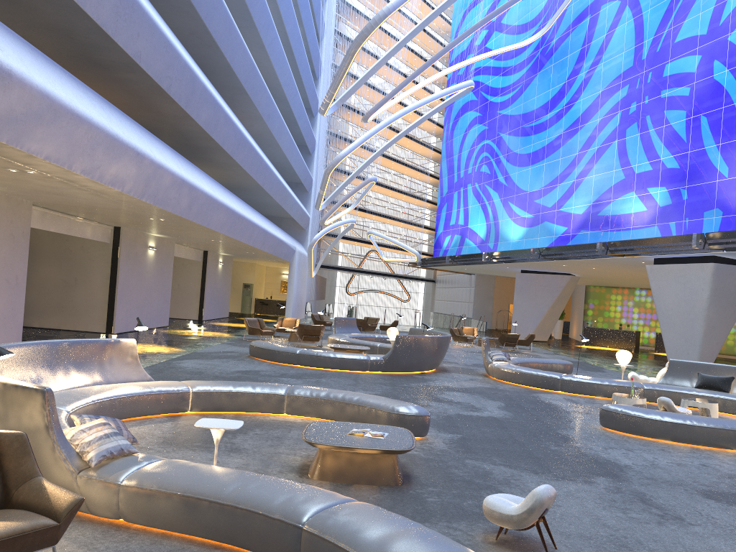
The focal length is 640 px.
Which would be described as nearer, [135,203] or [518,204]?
[135,203]

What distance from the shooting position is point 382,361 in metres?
15.4

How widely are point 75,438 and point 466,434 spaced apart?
564cm

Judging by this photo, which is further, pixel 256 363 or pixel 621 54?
pixel 621 54

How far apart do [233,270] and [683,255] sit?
29.1 m

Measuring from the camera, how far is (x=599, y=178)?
28.3m

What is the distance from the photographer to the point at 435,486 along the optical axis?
254 inches

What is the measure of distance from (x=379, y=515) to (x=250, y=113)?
82.9 ft

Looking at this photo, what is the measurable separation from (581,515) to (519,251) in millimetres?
26413

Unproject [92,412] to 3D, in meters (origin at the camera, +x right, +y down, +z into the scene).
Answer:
(-3.26, 1.35, 7.53)

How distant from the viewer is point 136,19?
1147 centimetres

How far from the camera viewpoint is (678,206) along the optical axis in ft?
77.7

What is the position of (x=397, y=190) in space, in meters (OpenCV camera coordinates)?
(2.71, -9.79, 57.93)

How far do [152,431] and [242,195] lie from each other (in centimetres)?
2806

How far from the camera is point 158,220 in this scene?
679 inches

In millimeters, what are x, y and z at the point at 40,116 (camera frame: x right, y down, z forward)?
(-4413, -2449, 8587)

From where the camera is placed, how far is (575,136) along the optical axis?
30.3 meters

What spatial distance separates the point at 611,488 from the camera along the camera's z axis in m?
6.89

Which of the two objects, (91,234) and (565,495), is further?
(91,234)

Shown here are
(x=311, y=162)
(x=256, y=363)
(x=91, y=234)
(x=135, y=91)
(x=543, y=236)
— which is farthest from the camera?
(x=311, y=162)

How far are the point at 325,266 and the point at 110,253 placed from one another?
29956 mm

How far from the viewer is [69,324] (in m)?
20.4

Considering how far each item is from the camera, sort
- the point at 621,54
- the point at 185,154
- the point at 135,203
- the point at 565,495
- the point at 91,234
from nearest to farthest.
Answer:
the point at 565,495 < the point at 135,203 < the point at 91,234 < the point at 185,154 < the point at 621,54
